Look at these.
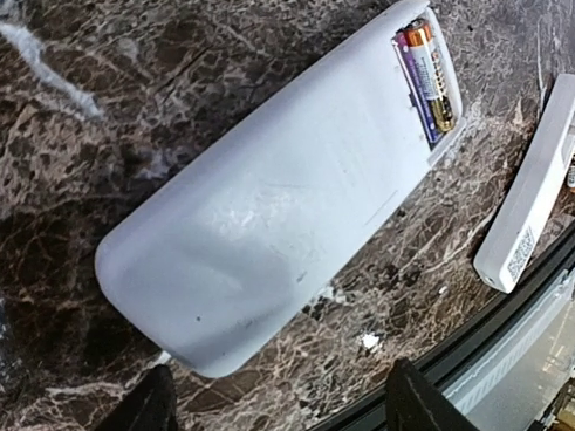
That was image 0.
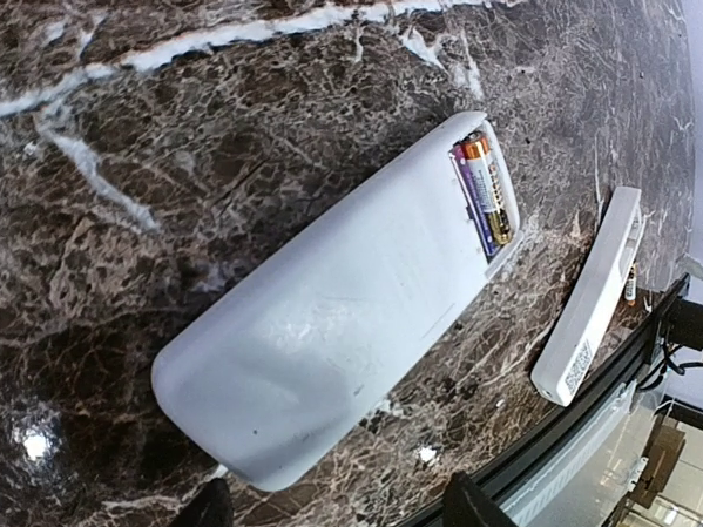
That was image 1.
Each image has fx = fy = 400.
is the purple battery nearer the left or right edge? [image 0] Right.
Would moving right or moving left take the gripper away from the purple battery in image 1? Left.
